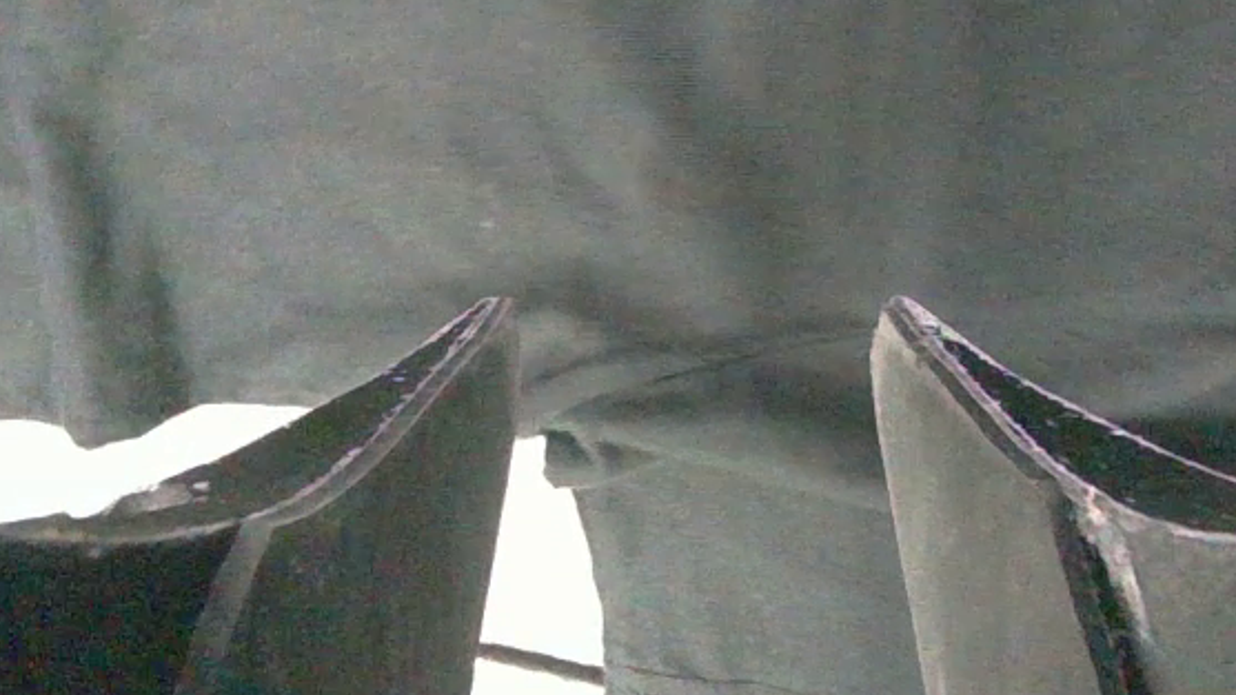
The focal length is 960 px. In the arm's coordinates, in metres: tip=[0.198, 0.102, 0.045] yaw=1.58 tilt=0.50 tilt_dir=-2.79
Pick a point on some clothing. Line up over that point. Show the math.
Clothing: at (1059, 3)
Going straight down, the gripper lands at: (734, 211)
Gap right in the picture ≈ 0.054 m
Gap up in the picture ≈ 0.043 m
Picture right, in the arm's axes = (cos(yaw), sin(yaw)) = (cos(1.58), sin(1.58)) = (-0.009, 1.000)
Picture up, in the arm's axes = (-sin(yaw), cos(yaw)) = (-1.000, -0.009)
Move = gap right × picture right + gap up × picture up = 0.054 × (-0.009, 1.000) + 0.043 × (-1.000, -0.009) = (-0.043, 0.054) m
New position = tip + move = (0.198, 0.102) + (-0.043, 0.054) = (0.155, 0.156) m
Distance to move = √((-0.043)² + 0.054²) = 0.069 m
Already lined up (within 0.02 m)? 0.069 ≥ 0.02, so no
